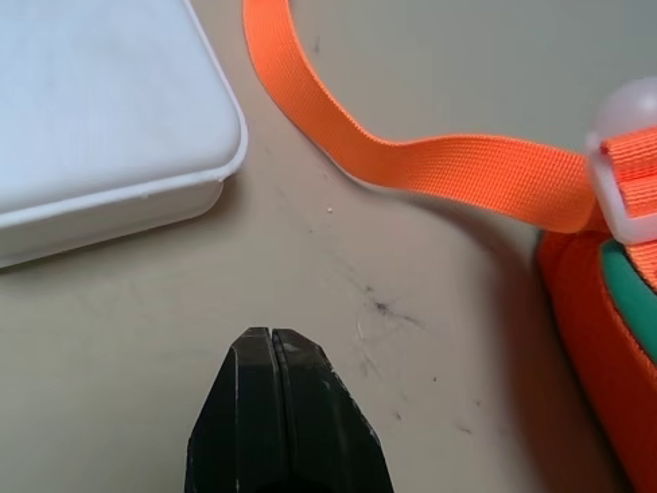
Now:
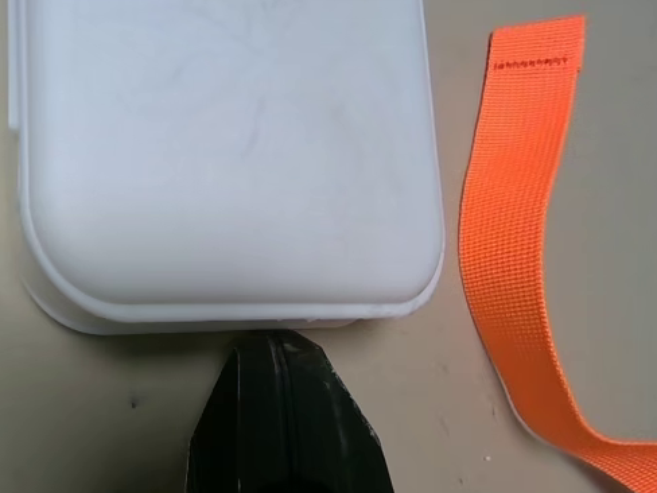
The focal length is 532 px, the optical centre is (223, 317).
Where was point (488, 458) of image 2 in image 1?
[332, 211]
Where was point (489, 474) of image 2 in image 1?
[338, 223]
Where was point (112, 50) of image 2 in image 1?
out of view
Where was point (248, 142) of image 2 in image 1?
out of view
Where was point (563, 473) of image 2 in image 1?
[411, 213]
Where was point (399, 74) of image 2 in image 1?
out of view
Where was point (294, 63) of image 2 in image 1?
out of view
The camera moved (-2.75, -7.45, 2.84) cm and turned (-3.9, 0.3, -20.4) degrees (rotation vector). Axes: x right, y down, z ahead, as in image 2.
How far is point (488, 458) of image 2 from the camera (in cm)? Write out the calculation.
Same point in image 1: (332, 211)
Lens distortion: small
Corrected for the turn = (332, 211) rotated by (3.9, -0.3, 20.4) degrees = (367, 219)
Shift in y = 219 - 458 = -239 px
Pixels from centre = 219 - 317 = -98 px
Depth = (focal length × move down - pixels from centre × move ahead) / shift = (532 × (-7.45) - (-98) × 2.84) / (-239) = (-3963.4 - (-278.32)) / (-239) = -3685.08 / (-239) = 15.4 cm
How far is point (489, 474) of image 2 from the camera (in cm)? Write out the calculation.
Same point in image 1: (338, 223)
Lens distortion: small
Corrected for the turn = (338, 223) rotated by (3.9, -0.3, 20.4) degrees = (369, 232)
Shift in y = 232 - 474 = -242 px
Pixels from centre = 232 - 317 = -85 px
Depth = (focal length × move down - pixels from centre × move ahead) / shift = (532 × (-7.45) - (-85) × 2.84) / (-242) = (-3963.4 - (-241.4)) / (-242) = -3722 / (-242) = 15.4 cm
